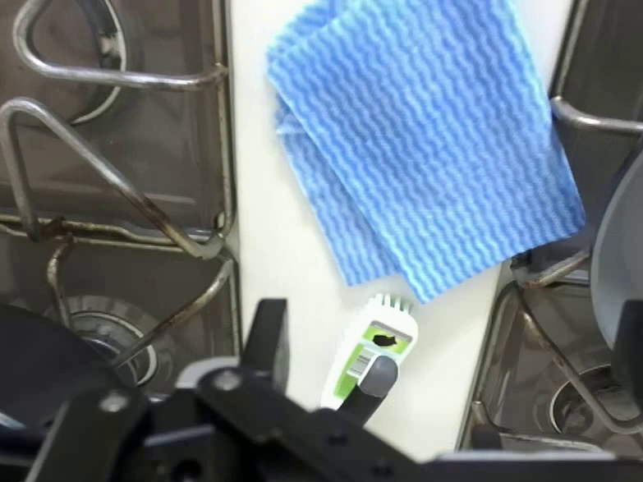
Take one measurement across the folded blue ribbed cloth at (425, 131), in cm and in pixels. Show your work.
Physical size ≈ 14.2 cm
Edges: (297, 178), (544, 89)
Apparent size = √((544 − 297)² + (178 − 89)²) = 263 px
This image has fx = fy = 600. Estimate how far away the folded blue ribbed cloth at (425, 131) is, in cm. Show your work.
Distance from the camera = focal length × physical size / apparent size = 600 × 14.2 / 263 = 32.4 cm
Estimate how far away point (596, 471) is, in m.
0.097
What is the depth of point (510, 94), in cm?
31.6
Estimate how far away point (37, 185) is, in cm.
37.4
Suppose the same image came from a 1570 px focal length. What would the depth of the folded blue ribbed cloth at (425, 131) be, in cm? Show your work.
Distance from the camera = focal length × physical size / apparent size = 1570 × 14.2 / 263 = 84.8 cm
